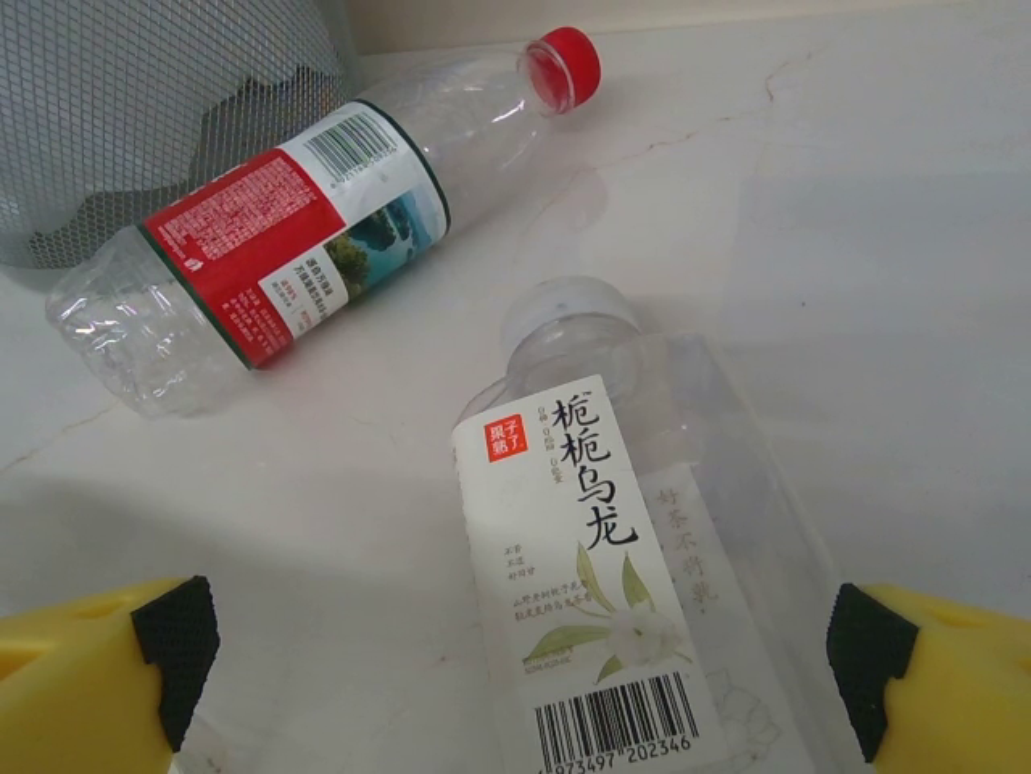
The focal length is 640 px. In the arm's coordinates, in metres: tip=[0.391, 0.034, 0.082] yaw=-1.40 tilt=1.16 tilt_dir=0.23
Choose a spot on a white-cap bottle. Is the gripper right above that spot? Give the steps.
White-cap bottle: pixel (596, 597)
Where the gripper would land: (539, 657)
Error right in the picture ≈ 0.011 m
Error up in the picture ≈ 0.009 m
Picture right, in the arm's axes = (cos(yaw), sin(yaw)) = (cos(-1.40), sin(-1.40)) = (0.170, -0.985)
Picture up, in the arm's axes = (-sin(yaw), cos(yaw)) = (0.985, 0.170)
Move = error right * picture right + error up * picture up = 0.011 * (0.170, -0.985) + 0.009 * (0.985, 0.170) = (0.011, -0.009) m
New position = tip + move = (0.391, 0.034) + (0.011, -0.009) = (0.402, 0.025) m
Distance to move = sqrt(0.011^2 + (-0.009)^2) = 0.014 m
Lined up (within 0.02 m)? 0.014 < 0.02, so yes
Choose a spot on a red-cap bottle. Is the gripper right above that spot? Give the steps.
Red-cap bottle: pixel (274, 242)
Where the gripper would land: (539, 657)
Error right in the picture ≈ -0.083 m
Error up in the picture ≈ 0.132 m
Picture right, in the arm's axes = (cos(yaw), sin(yaw)) = (cos(-1.40), sin(-1.40)) = (0.170, -0.985)
Picture up, in the arm's axes = (-sin(yaw), cos(yaw)) = (0.985, 0.170)
Move = error right * picture right + error up * picture up = -0.083 * (0.170, -0.985) + 0.132 * (0.985, 0.170) = (0.116, 0.104) m
New position = tip + move = (0.391, 0.034) + (0.116, 0.104) = (0.507, 0.138) m
Distance to move = sqrt(0.116^2 + 0.104^2) = 0.156 m
Lined up (within 0.02 m)? 0.156 >= 0.02, so no
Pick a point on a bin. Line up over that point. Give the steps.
Bin: pixel (161, 113)
Where the gripper would land: (539, 657)
Error right in the picture ≈ -0.134 m
Error up in the picture ≈ 0.190 m
Picture right, in the arm's axes = (cos(yaw), sin(yaw)) = (cos(-1.40), sin(-1.40)) = (0.170, -0.985)
Picture up, in the arm's axes = (-sin(yaw), cos(yaw)) = (0.985, 0.170)
Move = error right * picture right + error up * picture up = -0.134 * (0.170, -0.985) + 0.190 * (0.985, 0.170) = (0.164, 0.164) m
New position = tip + move = (0.391, 0.034) + (0.164, 0.164) = (0.555, 0.198) m
Distance to move = sqrt(0.164^2 + 0.164^2) = 0.232 m
Lined up already (within 0.02 m)? 0.232 >= 0.02, so no
